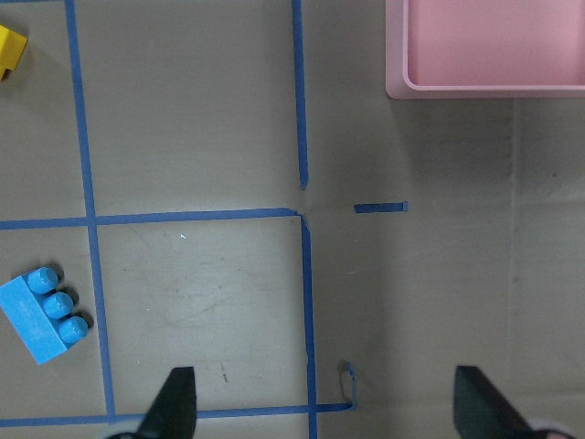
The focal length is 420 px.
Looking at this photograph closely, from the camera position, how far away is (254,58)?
0.457 m

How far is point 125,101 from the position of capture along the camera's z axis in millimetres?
459

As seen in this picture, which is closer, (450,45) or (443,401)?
(450,45)

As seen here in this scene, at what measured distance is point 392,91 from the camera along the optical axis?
43.3 centimetres

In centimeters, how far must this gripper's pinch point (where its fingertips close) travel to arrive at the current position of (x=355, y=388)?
37.9

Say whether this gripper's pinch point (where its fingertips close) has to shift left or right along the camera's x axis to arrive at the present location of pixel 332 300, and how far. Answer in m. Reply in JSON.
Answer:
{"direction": "right", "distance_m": 0.031}

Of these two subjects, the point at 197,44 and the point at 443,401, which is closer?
the point at 197,44

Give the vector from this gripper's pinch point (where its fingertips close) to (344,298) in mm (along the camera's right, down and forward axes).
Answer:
(45, 32, 333)

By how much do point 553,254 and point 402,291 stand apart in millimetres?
181

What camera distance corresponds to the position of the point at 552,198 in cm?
48.5

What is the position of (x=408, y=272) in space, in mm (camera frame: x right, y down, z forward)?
(131, 59, 491)

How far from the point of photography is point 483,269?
1.618ft

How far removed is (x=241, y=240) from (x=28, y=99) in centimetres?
27.5

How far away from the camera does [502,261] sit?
493mm

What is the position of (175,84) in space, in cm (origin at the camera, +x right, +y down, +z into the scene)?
(-12.8, -14.8, 45.8)

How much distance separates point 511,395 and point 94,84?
60.1cm

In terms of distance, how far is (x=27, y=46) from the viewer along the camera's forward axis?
1.471 feet

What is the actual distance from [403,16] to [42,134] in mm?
389

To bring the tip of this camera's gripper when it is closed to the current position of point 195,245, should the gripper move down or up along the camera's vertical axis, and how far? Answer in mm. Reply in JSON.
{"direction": "up", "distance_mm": 30}

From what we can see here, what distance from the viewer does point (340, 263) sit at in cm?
48.8

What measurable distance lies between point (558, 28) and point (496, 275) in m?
0.280

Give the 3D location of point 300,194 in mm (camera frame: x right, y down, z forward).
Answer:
(6, -30, 477)

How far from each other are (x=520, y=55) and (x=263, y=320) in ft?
1.349

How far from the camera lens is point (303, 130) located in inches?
18.42
